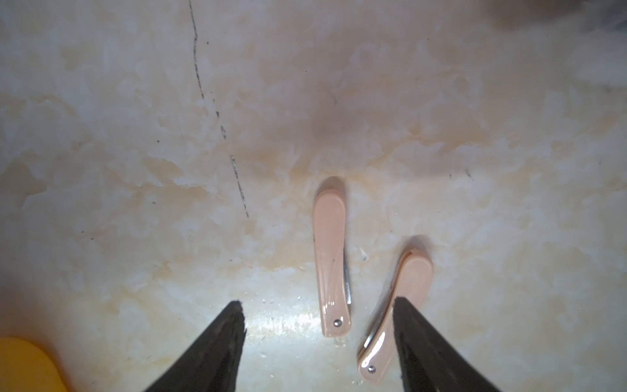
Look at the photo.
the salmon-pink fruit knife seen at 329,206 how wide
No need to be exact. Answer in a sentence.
For the salmon-pink fruit knife seen at 329,206, the width is 22 millimeters.
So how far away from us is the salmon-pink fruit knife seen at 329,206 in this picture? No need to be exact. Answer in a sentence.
The distance from the camera to the salmon-pink fruit knife seen at 329,206 is 151 millimeters.
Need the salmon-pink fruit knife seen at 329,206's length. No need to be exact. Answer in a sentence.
In real life, the salmon-pink fruit knife seen at 329,206 is about 106 millimeters long.
